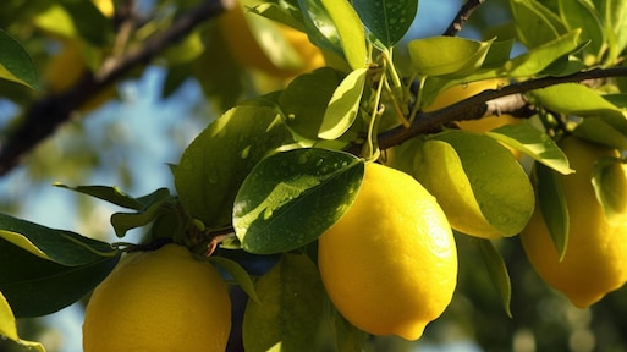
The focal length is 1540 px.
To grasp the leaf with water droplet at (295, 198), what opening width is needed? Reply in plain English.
43 millimeters
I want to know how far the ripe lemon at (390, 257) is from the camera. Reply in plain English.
Estimated at 705 millimeters.
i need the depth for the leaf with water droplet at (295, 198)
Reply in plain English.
Depth: 708 millimeters.
